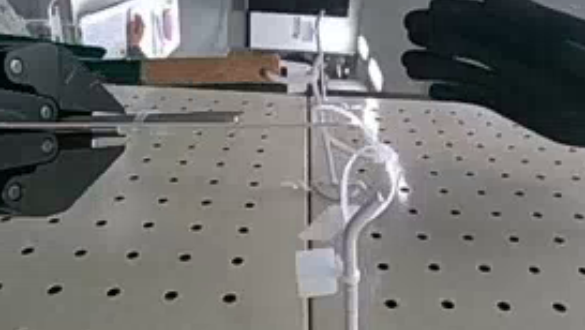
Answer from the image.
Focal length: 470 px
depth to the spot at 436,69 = 312 mm
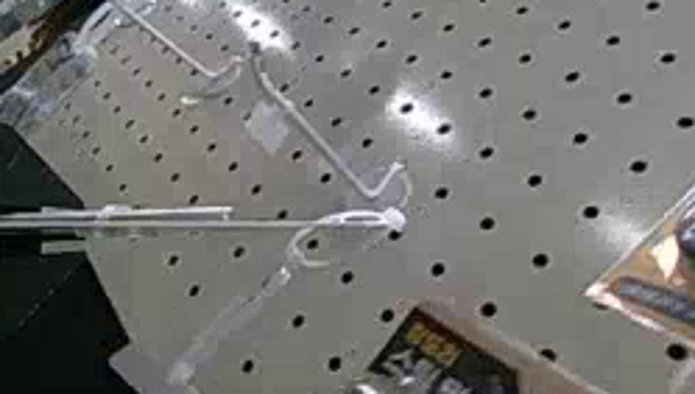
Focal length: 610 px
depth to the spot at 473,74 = 323 mm
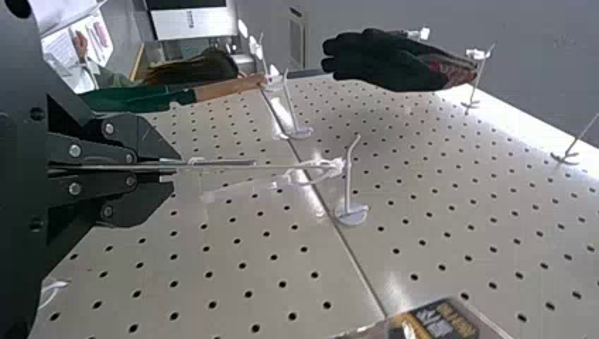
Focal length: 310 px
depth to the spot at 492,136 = 445 mm
